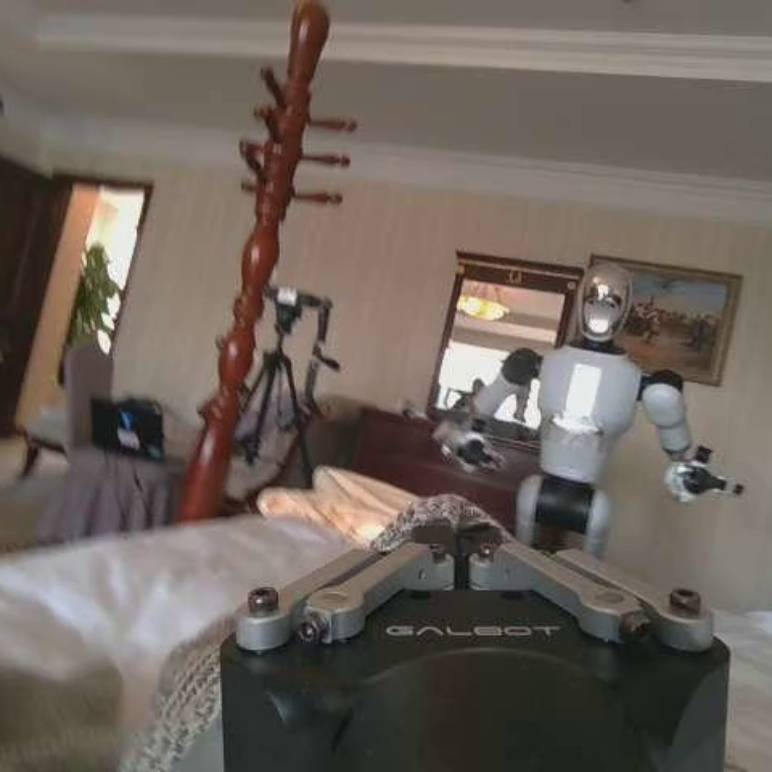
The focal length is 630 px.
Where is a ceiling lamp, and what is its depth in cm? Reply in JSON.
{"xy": [483, 304], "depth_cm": 368.1}
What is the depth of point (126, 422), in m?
2.787
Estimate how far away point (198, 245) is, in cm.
434.1
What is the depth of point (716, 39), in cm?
250.4
